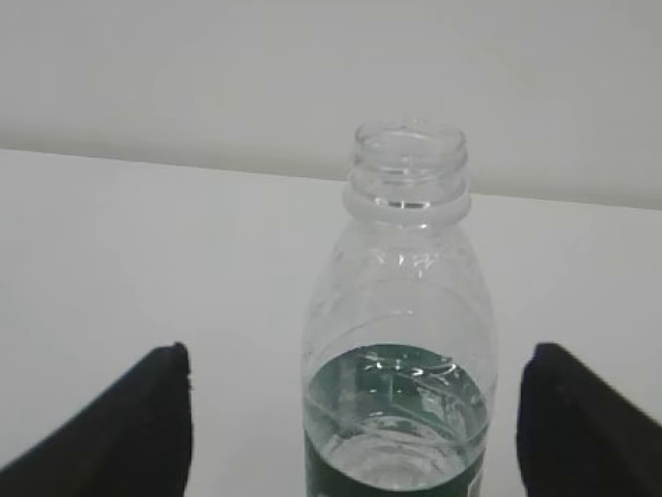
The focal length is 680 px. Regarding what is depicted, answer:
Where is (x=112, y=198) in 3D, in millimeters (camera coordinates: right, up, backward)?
(-150, 34, -478)

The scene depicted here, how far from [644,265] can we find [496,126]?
0.448 ft

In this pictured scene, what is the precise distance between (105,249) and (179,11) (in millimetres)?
171

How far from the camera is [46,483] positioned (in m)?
0.079

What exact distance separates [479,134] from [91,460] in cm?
43.1

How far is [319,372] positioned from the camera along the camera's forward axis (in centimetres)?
19.1

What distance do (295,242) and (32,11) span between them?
25.5cm

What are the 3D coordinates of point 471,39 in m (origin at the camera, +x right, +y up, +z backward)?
(0.092, 0.136, -0.442)

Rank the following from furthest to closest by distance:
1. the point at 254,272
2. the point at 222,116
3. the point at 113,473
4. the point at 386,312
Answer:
the point at 222,116 > the point at 254,272 > the point at 386,312 > the point at 113,473

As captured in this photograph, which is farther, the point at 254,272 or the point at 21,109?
the point at 21,109

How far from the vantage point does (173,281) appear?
1.312 feet

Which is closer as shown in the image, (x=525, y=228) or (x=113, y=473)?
(x=113, y=473)

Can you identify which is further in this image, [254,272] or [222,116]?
[222,116]

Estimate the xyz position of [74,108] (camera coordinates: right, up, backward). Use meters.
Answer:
(-0.196, 0.108, -0.532)

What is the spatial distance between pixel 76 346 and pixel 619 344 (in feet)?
0.909

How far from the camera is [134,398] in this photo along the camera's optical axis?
98 mm

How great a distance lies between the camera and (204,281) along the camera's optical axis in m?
0.400

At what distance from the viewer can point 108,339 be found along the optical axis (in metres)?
0.358

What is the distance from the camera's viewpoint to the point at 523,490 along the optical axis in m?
0.280

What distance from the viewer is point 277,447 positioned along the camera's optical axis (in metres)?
0.300

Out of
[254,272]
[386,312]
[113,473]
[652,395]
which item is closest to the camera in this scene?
[113,473]

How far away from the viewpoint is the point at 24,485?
7.9 cm

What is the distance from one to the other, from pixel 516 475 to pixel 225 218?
0.253 m
